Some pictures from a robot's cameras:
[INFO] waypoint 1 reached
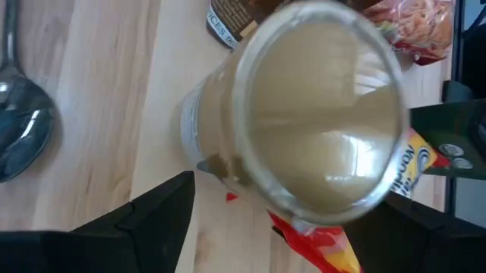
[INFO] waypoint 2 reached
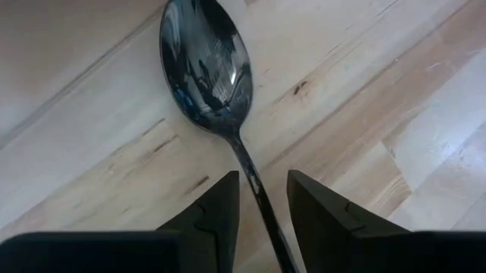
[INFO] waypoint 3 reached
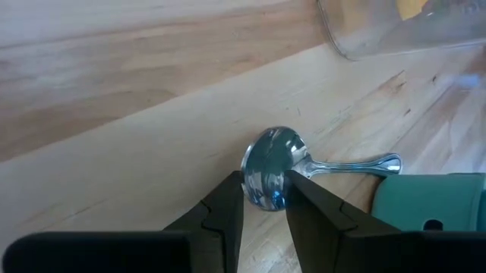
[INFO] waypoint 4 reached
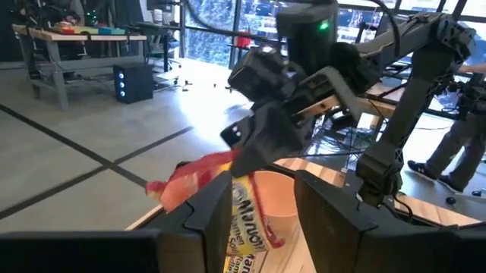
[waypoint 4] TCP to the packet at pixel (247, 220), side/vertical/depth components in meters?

left: 0.008, down: 0.088, forward: 0.084

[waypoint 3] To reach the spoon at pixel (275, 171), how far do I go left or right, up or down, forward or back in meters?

right: 0.004, up: 0.002, forward: 0.007

